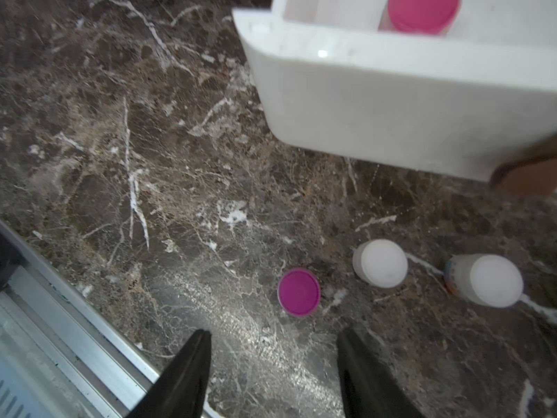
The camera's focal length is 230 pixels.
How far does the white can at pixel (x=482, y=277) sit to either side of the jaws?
About 14.7 centimetres to the right, I think.
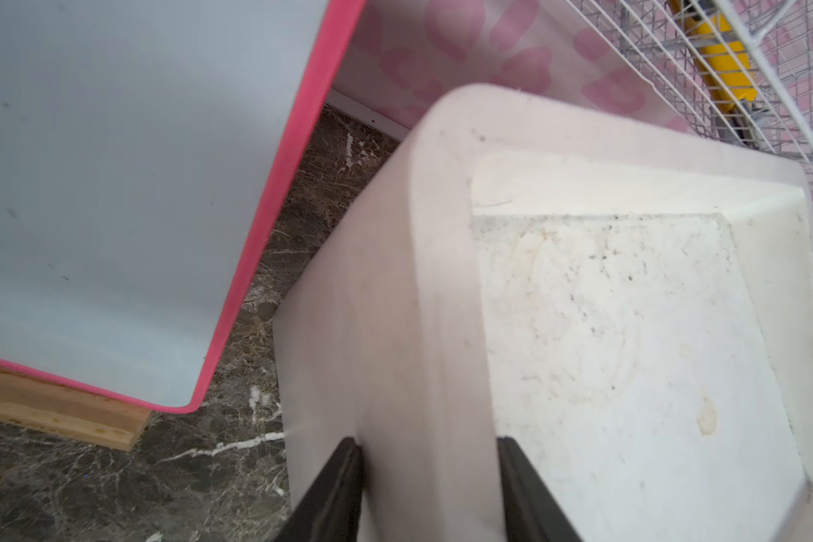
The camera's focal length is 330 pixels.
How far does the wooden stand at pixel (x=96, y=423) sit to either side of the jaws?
About 18.7 centimetres to the left, I think.
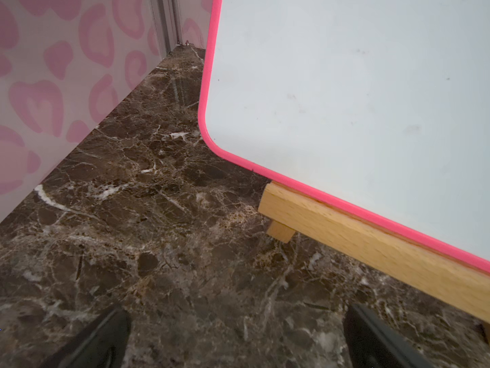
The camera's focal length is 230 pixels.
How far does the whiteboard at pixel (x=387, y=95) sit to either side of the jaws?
About 7.7 centimetres to the right, I think.
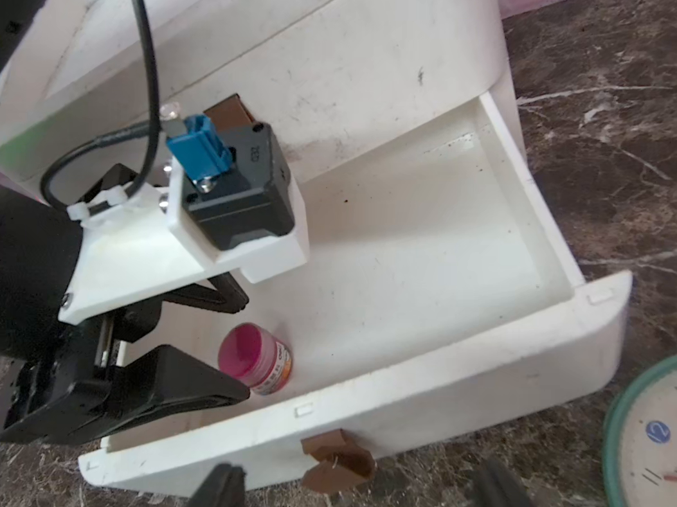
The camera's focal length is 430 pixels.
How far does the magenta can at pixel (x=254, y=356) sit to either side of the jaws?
About 5.7 centimetres to the left, I think.
